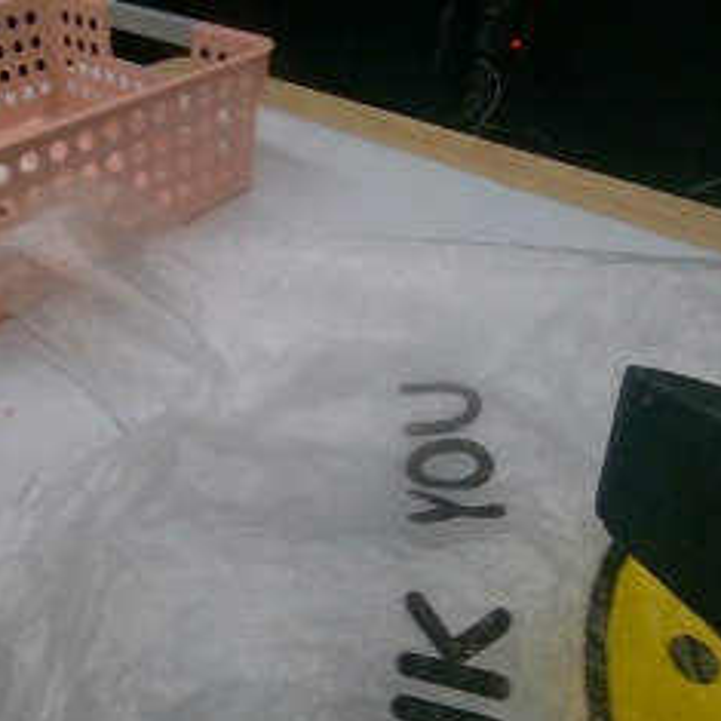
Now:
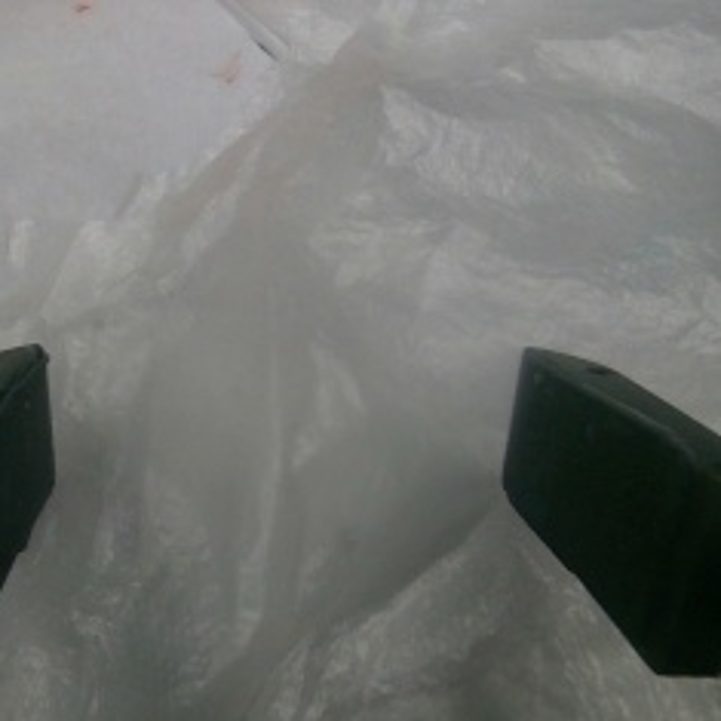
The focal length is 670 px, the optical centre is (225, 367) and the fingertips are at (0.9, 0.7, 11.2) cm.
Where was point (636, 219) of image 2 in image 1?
[324, 513]
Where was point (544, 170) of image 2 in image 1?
[274, 486]
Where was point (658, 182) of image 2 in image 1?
[340, 491]
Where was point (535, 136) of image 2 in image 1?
[271, 467]
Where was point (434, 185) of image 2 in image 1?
[205, 496]
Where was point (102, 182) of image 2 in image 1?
[10, 484]
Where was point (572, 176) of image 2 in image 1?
[290, 490]
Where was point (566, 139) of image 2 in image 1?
[290, 469]
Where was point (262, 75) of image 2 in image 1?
[113, 439]
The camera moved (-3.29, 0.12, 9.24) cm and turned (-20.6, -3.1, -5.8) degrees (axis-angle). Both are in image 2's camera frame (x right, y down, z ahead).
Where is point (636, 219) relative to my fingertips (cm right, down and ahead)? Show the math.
In image 1: (324, 513)
Lens distortion: small
Without the rotation = (324, 513) rotated by (20.6, 3.1, 5.8) degrees = (357, 281)
Parallax in x = 357 - 636 = -279 px
Pixels from centre = 357 - 225 = 132 px
Depth = (focal length × move right - pixels from centre × move ahead) / parallax = (670 × (-3.29) - 132 × 9.24) / (-279) = (-2204.3 - 1219.68) / (-279) = -3423.98 / (-279) = 12.3 cm
Right of the camera = (x - centre x) × depth / focal length = (636 - 225) × 12.3 / 670 = 7.5 cm
Down from the camera = (y - centre y) × depth / focal length = (219 - 367) × 12.3 / 670 = -2.7 cm
Offset = (right, down, depth) - fingertips = (7.5, -2.7, 12.3) - (0.9, 0.7, 11.2) = (6.6, -3.4, 1.1) cm
If I closed now, would that point be between the fingertips? no
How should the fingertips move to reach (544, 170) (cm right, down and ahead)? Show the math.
In image 1: (274, 486)
Lens distortion: small
Without the rotation = (274, 486) rotated by (20.6, 3.1, 5.8) degrees = (311, 249)
Parallax in x = 311 - 544 = -233 px
Pixels from centre = 311 - 225 = 86 px
Depth = (focal length × move right - pixels from centre × move ahead) / parallax = (670 × (-3.29) - 86 × 9.24) / (-233) = (-2204.3 - 794.64) / (-233) = -2998.94 / (-233) = 12.9 cm
Right of the camera = (x - centre x) × depth / focal length = (544 - 225) × 12.9 / 670 = 6.1 cm
Down from the camera = (y - centre y) × depth / focal length = (170 - 367) × 12.9 / 670 = -3.8 cm
Offset = (right, down, depth) - fingertips = (6.1, -3.8, 12.9) - (0.9, 0.7, 11.2) = (5.2, -4.5, 1.7) cm
If I closed now, would that point be between the fingertips? no
